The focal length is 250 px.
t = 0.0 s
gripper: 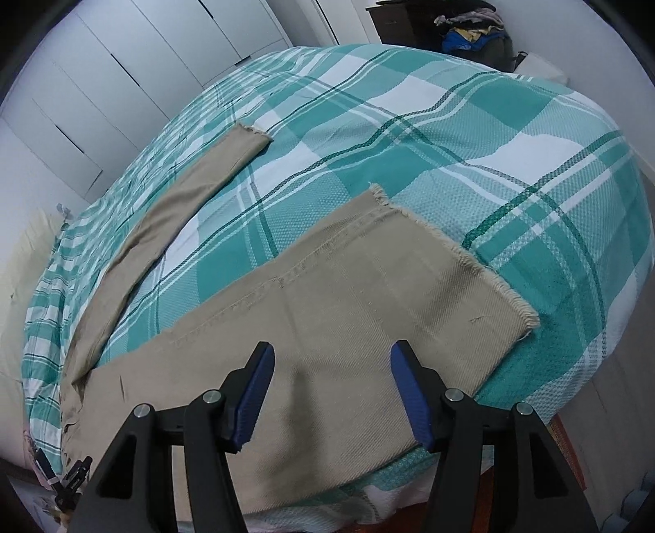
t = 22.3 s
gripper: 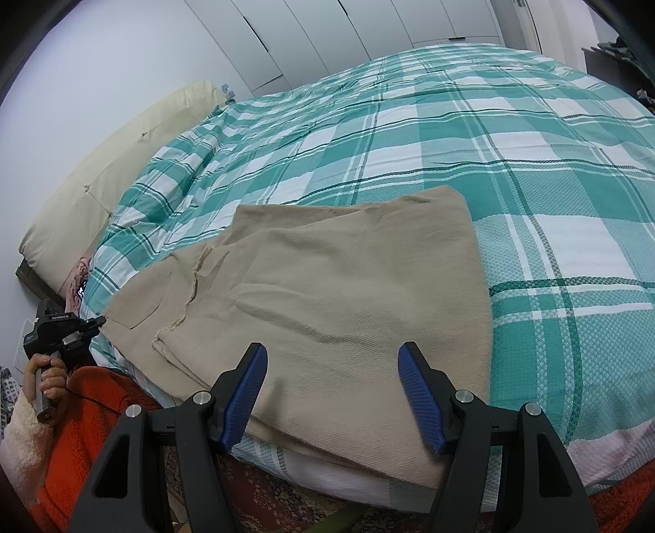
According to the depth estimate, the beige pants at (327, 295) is 17.5 centimeters from the camera.
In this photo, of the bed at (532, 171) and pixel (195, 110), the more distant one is pixel (195, 110).
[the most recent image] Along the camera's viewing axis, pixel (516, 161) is 19.4 centimeters out.
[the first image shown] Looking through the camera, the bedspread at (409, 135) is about 20.3 centimeters away.
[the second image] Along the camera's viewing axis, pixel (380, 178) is 27.5 centimeters out.
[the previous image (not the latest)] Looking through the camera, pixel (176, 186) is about 36.2 centimeters away.
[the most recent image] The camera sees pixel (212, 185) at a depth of 63.6 centimeters.
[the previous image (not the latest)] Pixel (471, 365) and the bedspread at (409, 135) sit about 20.7 centimeters from each other.
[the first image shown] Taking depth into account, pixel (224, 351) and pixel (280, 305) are 5.6 centimeters apart.
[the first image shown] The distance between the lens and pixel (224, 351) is 16.7 centimeters.
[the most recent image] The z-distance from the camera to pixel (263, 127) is 84.8 centimeters.
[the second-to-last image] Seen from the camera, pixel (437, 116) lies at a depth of 19.6 centimeters.
